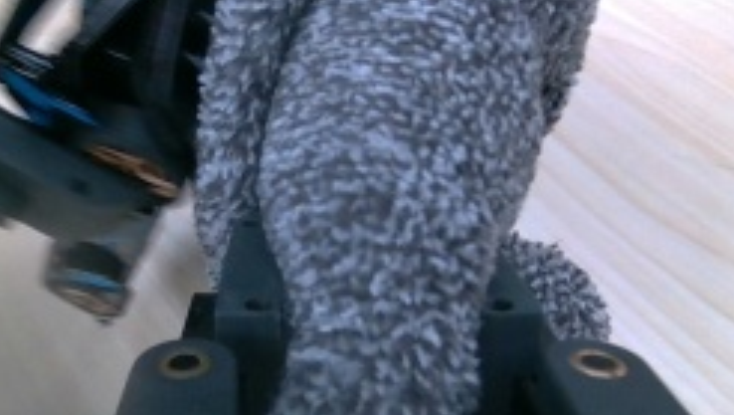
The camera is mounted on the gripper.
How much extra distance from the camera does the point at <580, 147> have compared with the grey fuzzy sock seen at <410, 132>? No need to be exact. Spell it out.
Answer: seven inches
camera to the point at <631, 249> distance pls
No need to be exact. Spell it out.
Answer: ten inches
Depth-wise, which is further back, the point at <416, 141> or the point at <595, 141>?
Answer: the point at <595, 141>
